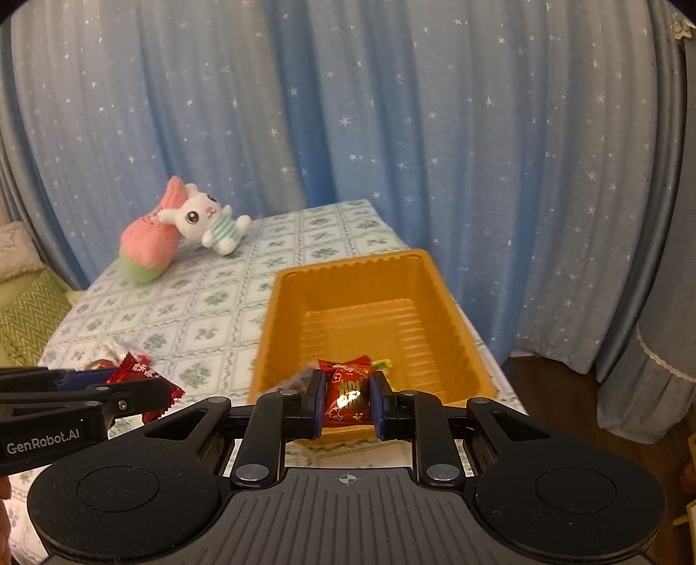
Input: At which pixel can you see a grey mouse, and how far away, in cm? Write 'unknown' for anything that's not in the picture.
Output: unknown
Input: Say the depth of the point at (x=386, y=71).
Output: About 68.9 centimetres
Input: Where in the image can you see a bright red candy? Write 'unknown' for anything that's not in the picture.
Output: (x=346, y=391)
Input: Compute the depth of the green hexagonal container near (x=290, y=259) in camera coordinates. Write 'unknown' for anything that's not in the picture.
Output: unknown
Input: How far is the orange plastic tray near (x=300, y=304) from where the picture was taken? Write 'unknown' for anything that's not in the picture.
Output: About 46.4 centimetres
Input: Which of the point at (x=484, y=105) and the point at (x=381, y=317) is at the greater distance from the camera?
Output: The point at (x=484, y=105)
